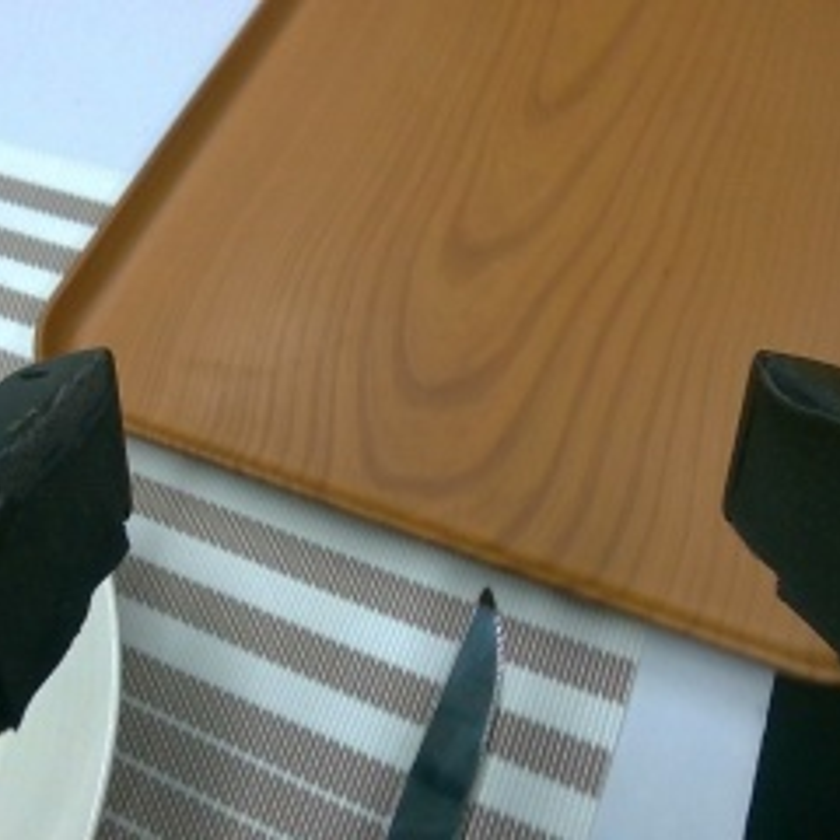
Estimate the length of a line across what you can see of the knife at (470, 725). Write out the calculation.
Actual size: about 1.4 cm
Opposite edges: (435, 713), (491, 733)
Size in the image = sqrt((491 - 435)^2 + (733 - 713)^2) = 59 px
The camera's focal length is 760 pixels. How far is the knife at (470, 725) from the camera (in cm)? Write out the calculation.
Depth = focal length * actual size / size in the image = 760 * 1.4 / 59 = 18.0 cm
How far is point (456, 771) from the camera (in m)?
0.178
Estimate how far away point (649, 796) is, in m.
0.174
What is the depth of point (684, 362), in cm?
22.6
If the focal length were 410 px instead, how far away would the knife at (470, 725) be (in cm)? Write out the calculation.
Depth = focal length * actual size / size in the image = 410 * 1.4 / 59 = 9.7 cm
